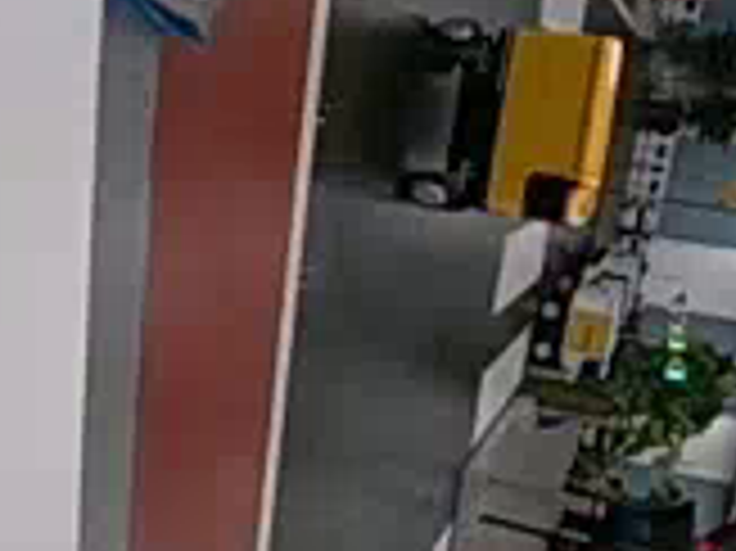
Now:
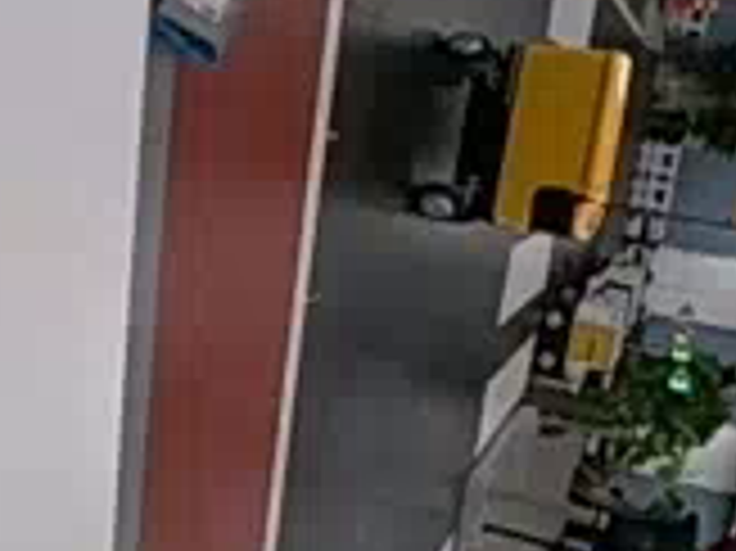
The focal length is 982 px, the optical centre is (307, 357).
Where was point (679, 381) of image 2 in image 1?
[675, 371]
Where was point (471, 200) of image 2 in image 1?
[464, 187]
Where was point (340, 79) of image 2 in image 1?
[329, 64]
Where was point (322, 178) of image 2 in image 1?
[312, 164]
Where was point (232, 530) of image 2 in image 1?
[225, 519]
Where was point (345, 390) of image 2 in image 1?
[338, 379]
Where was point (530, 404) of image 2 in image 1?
[527, 394]
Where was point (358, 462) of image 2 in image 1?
[353, 452]
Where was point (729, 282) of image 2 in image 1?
[724, 272]
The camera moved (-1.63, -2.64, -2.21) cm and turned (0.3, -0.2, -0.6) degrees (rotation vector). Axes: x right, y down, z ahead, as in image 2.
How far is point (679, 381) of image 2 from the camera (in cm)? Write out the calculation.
Same point in image 1: (675, 371)
Lens distortion: small
Without the rotation = (675, 371) rotated by (-0.3, 0.2, 0.6) degrees = (679, 380)
Disparity in y = 380 - 381 = -1 px, too small to triangulate
Estimated depth ≈ 909.6 cm
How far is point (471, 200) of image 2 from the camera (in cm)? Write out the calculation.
Same point in image 1: (464, 187)
Lens distortion: small
Without the rotation = (464, 187) rotated by (-0.3, 0.2, 0.6) degrees = (469, 194)
Disparity in y = 194 - 200 = -6 px, too small to triangulate
Estimated depth ≈ 404.7 cm
